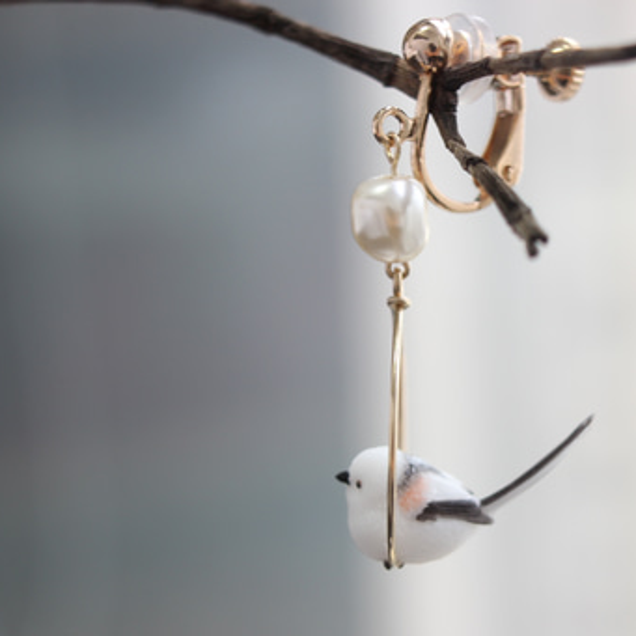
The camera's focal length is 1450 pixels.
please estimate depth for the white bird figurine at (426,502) 4 inches
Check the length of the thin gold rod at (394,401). 1 inch
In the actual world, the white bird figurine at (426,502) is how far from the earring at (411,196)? 1 inch
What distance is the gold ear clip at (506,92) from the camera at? 5 inches
